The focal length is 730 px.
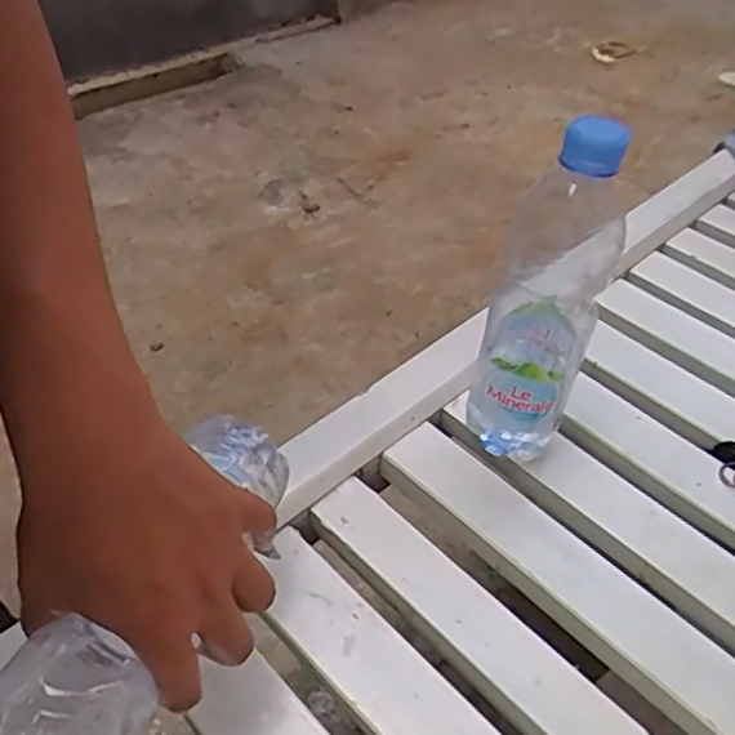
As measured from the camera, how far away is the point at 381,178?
5.126 feet

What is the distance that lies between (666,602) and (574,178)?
0.27m

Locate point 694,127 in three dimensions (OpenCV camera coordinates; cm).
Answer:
(91.0, -67.0, 204.6)

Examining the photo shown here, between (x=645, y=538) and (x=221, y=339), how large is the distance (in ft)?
2.75

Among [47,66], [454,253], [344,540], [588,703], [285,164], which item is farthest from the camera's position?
[285,164]

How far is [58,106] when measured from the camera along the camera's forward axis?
0.31 metres

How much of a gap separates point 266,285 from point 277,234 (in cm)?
19.3

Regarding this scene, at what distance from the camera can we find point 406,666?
421 mm

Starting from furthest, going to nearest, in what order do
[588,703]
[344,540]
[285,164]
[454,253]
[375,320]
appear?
[285,164]
[454,253]
[375,320]
[344,540]
[588,703]

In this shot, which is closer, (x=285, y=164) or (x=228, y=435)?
(x=228, y=435)

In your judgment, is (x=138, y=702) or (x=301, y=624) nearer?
(x=138, y=702)

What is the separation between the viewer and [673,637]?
44.7 cm

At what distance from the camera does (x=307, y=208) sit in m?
1.47

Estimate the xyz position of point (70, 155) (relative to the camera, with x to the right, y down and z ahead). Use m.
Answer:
(-0.125, -0.089, 0.309)

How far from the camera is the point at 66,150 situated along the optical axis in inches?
12.16

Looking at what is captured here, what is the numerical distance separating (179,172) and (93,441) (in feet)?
4.40

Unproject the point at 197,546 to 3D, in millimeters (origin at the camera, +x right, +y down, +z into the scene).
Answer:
(-72, 76, 312)

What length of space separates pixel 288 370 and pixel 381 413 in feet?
2.08

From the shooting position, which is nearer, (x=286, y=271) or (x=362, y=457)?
(x=362, y=457)

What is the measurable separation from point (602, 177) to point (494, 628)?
266 mm

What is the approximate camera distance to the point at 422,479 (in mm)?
517

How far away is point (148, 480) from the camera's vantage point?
0.976 feet

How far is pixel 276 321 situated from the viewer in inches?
47.84
